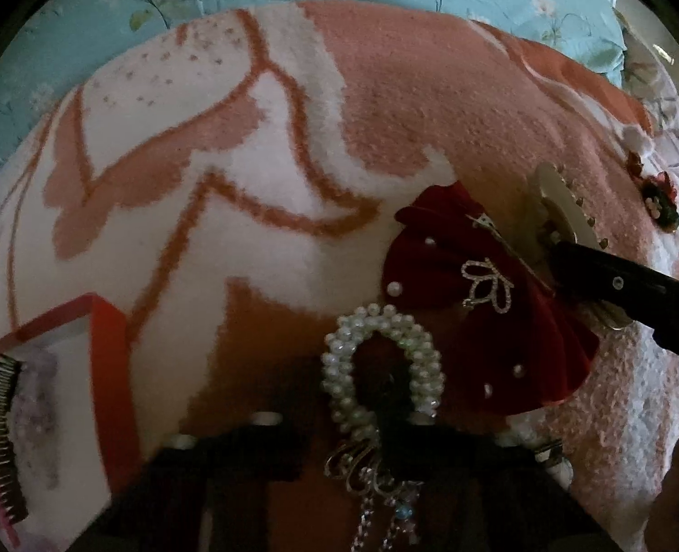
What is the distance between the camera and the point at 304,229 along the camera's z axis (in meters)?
0.11

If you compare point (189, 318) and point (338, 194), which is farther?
point (338, 194)

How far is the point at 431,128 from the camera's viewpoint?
127 mm

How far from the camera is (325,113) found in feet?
0.43

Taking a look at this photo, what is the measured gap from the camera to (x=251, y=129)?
125 mm

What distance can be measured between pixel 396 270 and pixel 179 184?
3.99 inches

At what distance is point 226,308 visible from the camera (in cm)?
9.1

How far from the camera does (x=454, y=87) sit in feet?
0.45

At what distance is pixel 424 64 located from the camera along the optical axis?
0.15m

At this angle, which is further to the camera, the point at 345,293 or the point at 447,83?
the point at 447,83

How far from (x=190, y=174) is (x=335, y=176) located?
0.07 meters

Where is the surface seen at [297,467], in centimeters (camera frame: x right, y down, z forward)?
(-1.2, 5.1, 6.3)

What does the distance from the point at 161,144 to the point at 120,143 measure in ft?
0.12

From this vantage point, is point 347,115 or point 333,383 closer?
point 333,383

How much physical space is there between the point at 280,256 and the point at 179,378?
2.19 inches

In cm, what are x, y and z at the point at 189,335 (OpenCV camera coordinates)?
(-5.0, 1.9, 8.4)

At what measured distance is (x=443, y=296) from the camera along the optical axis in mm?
96

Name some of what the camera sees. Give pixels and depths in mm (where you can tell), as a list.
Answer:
- dark comb [2, 438]
- blanket [291, 265]: 100 mm
- red velvet bow [483, 310]
- red-rimmed box [106, 346]
